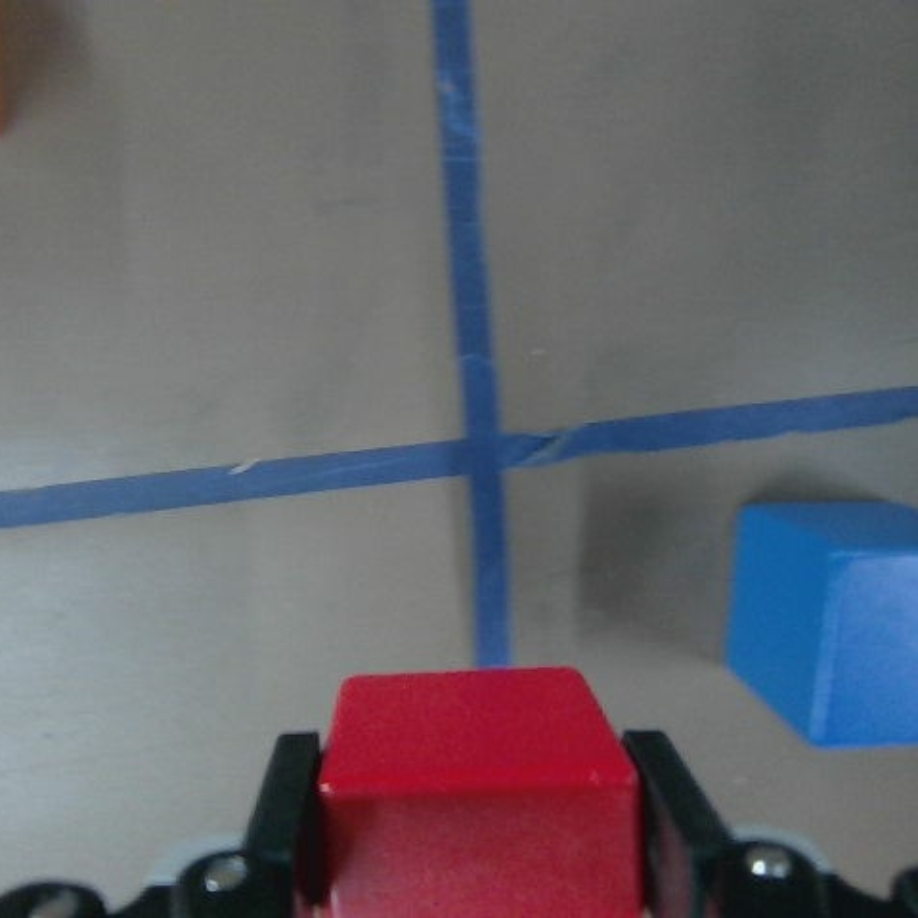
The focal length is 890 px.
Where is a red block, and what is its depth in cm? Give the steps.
Position in the image: (479, 792)
Opposite edges: (320, 793), (637, 793)
Size in the image = 637 - 320 = 317 px
Actual size: about 4.8 cm
Distance = focal length * actual size / size in the image = 890 * 4.8 / 317 = 13.5 cm
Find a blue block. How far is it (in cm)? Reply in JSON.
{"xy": [869, 607], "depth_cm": 20.5}
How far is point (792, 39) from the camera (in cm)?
23.1
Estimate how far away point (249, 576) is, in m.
0.242
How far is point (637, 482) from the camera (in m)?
0.247
